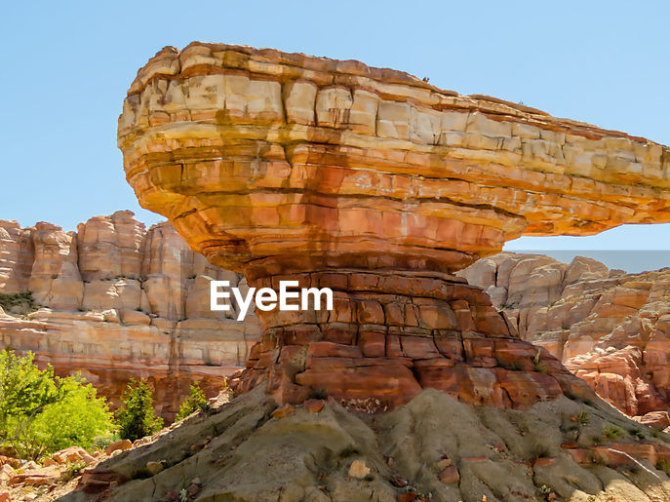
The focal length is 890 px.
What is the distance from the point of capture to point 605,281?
5746cm

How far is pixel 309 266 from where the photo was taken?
20997 millimetres

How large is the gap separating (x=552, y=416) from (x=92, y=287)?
55.4 m

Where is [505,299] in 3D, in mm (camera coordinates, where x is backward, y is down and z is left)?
(-70750, 3899, -13663)

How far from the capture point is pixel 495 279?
74.2m

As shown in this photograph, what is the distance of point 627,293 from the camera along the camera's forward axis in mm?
52301

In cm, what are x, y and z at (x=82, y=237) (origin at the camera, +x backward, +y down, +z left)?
(-7459, -109, 2083)

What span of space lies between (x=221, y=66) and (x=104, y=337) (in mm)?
47451

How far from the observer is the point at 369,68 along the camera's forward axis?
776 inches

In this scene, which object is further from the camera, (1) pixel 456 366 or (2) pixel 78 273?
(2) pixel 78 273

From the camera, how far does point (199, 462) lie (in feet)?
58.5

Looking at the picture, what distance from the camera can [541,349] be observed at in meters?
23.3

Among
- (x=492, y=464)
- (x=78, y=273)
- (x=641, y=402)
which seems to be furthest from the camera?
(x=78, y=273)

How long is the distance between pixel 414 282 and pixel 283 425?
524cm

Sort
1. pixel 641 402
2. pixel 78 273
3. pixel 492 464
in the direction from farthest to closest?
pixel 78 273 > pixel 641 402 > pixel 492 464

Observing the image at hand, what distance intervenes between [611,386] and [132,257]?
46.2 metres

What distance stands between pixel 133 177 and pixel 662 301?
117 feet

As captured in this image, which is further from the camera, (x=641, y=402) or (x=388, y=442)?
(x=641, y=402)

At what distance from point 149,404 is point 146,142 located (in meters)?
19.8

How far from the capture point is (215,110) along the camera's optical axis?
18392 mm

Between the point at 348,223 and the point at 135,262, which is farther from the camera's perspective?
the point at 135,262

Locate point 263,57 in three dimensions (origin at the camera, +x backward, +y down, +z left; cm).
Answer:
(-1882, -402, 147)

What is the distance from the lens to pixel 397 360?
19.7 m
